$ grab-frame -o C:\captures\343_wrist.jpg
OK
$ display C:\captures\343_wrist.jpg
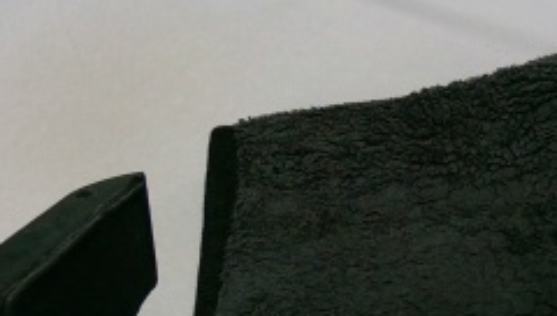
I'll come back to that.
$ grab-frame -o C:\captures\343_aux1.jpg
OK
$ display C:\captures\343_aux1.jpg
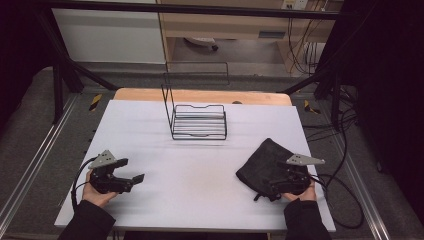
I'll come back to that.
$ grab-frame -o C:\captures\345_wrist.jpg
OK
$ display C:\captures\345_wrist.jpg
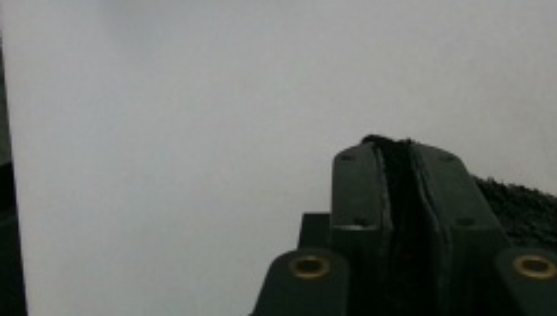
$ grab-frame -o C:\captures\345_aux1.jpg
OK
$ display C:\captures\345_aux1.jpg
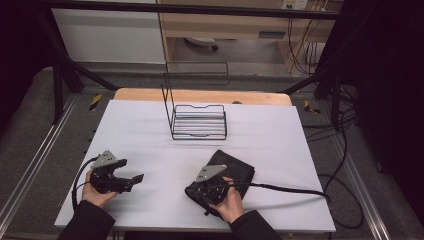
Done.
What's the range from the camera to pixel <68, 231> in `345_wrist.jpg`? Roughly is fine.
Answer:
Roughly 16 cm from the viewpoint.
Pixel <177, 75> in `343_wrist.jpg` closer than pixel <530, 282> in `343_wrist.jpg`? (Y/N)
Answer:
N.
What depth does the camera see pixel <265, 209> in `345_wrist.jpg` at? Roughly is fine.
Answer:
15 cm or so.
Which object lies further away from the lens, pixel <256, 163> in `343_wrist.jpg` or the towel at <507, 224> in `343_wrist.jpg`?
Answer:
That would be pixel <256, 163> in `343_wrist.jpg`.
